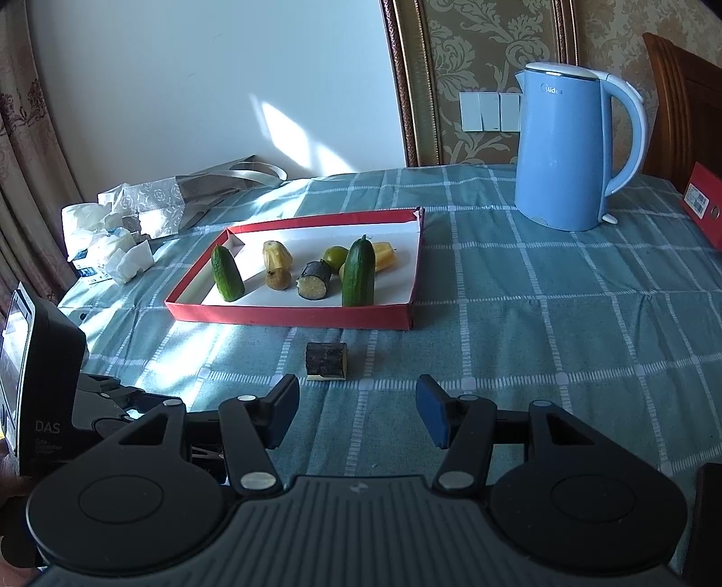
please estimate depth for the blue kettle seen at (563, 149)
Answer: 35.4 cm
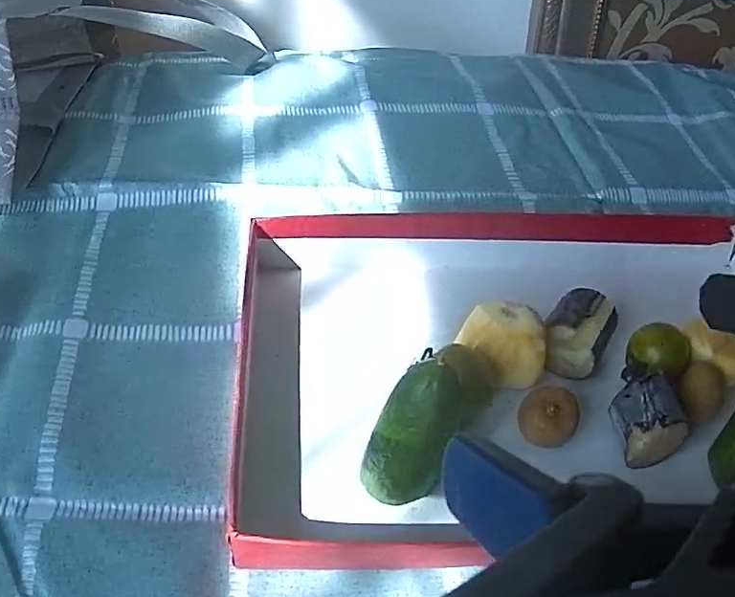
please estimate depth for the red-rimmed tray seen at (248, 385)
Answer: 32.2 cm
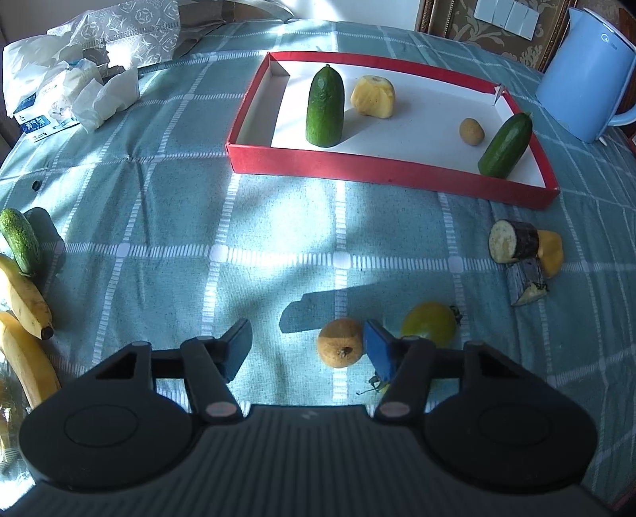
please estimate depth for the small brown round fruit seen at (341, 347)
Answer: 16.0 cm
